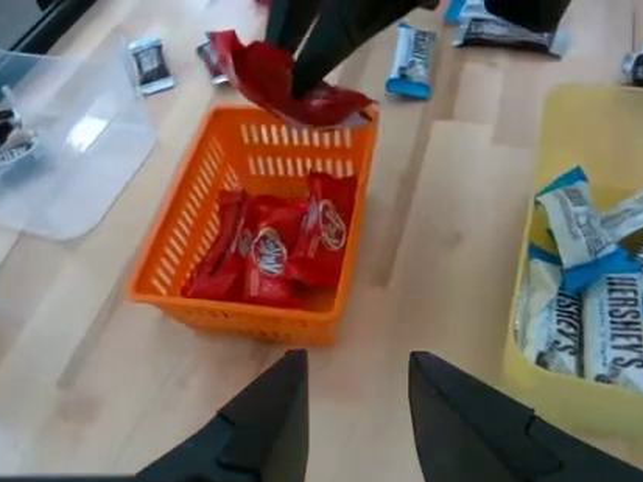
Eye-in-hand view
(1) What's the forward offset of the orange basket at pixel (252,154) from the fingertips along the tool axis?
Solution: Approximately 26.4 centimeters.
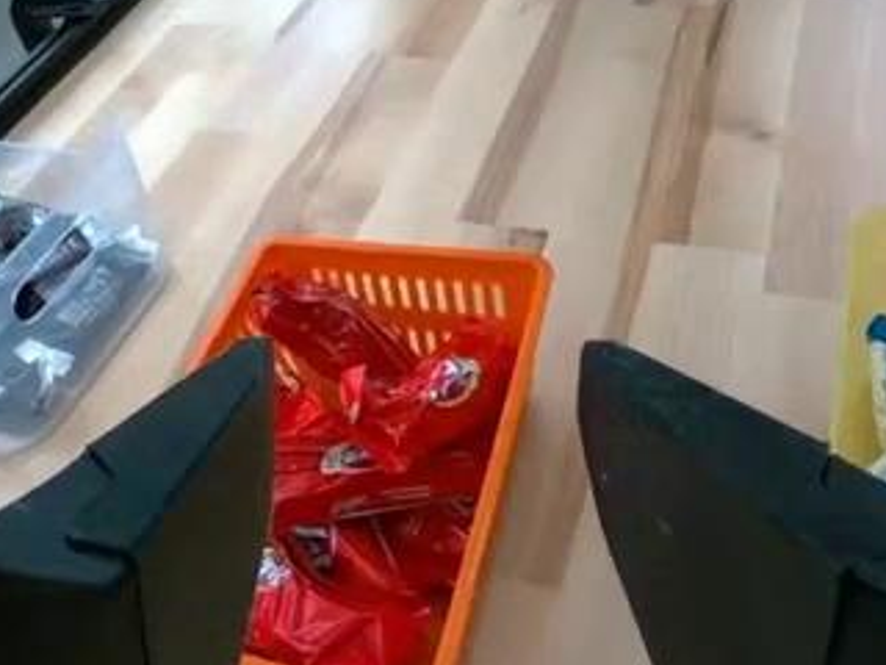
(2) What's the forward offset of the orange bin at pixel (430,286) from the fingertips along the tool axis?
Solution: Approximately 20.0 centimeters.
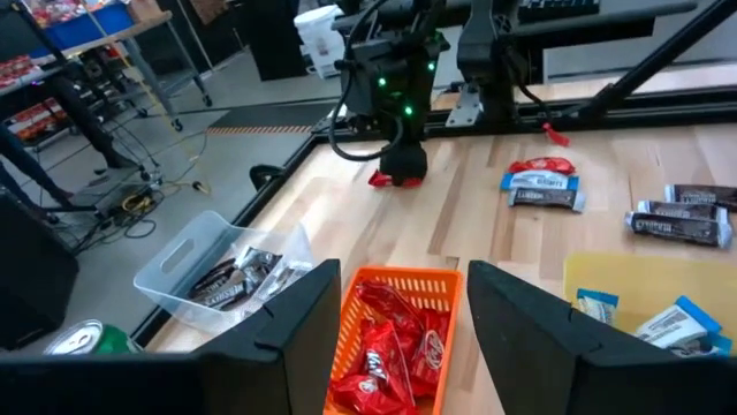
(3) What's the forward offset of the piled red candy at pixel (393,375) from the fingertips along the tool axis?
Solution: Approximately 15.8 centimeters.
